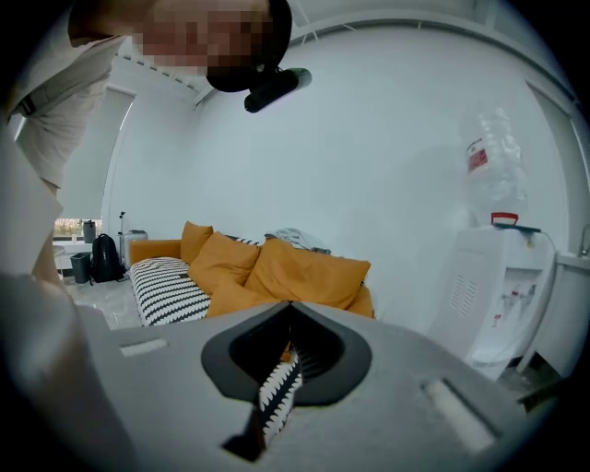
Find the depth of pixel x=206, y=278. Tell me briefly.
About 0.679m from the camera.

Find the depth of pixel x=389, y=314. Tell me briefly.
About 0.519m from the camera.

Find the depth of pixel x=248, y=205. Tell me briefly.
About 0.722m from the camera.

Find the depth of pixel x=378, y=289. Tell me briefly.
About 0.528m from the camera.

Find the depth of pixel x=241, y=258. Tell me briefly.
About 0.683m from the camera.

Find the depth of pixel x=202, y=157. Tell me briefly.
About 0.825m from the camera.

Estimate how far from the lens pixel x=253, y=118 is. Tell me briefly.
0.574m from the camera.

what is distance between pixel x=241, y=258 and pixel x=253, y=118
Tell me briefly.
Somewhere around 0.726m.

